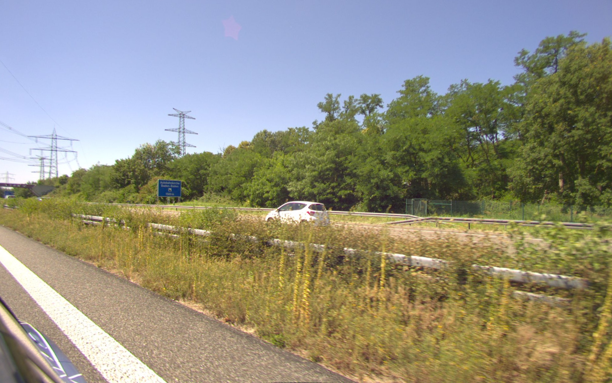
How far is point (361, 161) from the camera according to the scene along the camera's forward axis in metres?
35.3

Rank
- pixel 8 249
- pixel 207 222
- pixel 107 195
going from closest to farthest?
pixel 207 222, pixel 8 249, pixel 107 195

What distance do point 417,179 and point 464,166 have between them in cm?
576

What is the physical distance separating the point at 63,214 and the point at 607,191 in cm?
3651

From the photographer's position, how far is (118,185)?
7314cm

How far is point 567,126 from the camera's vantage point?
994 inches

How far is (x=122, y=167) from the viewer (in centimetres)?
7260

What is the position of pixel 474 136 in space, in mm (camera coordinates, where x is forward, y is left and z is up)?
(44459, -24153, 7379)

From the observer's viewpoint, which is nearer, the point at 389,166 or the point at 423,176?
the point at 423,176

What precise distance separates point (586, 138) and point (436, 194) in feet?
42.3

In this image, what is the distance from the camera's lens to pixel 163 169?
67829 mm

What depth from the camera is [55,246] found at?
9.33 meters

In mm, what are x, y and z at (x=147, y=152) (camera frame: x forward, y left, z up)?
(64604, 31263, 7509)

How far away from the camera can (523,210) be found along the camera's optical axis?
3437 cm

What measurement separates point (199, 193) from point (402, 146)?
150 ft

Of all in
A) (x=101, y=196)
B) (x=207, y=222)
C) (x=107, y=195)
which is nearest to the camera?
(x=207, y=222)

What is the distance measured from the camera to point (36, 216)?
14387 mm

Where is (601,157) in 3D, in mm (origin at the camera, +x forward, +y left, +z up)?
(24622, -23247, 2453)

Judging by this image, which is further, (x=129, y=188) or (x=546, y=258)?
(x=129, y=188)

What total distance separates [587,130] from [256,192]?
34538 mm

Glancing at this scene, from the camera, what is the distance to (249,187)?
45308mm

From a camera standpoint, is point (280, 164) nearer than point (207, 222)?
No

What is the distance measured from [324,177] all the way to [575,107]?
22.9 metres
